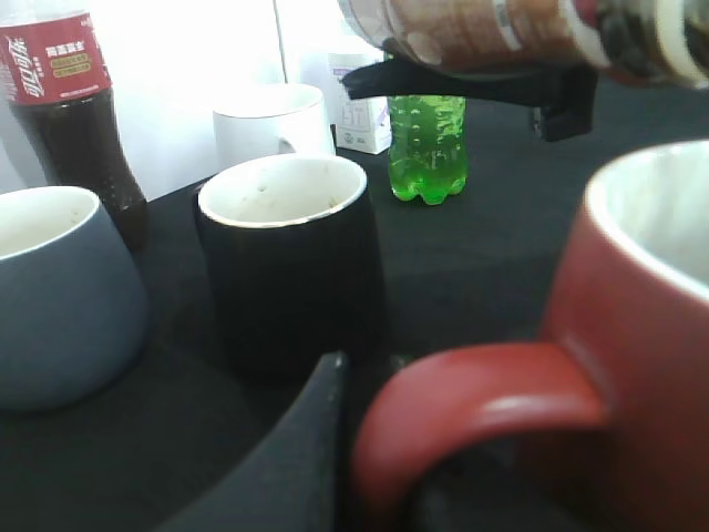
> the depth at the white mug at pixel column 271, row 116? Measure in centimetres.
Roughly 35.8 centimetres from the viewpoint.
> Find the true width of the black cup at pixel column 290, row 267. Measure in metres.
About 0.078 metres, judging by the image.
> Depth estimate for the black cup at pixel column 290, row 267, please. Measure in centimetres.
I'd estimate 23.0 centimetres.
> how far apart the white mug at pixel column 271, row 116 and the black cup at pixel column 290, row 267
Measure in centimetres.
~16.2 centimetres
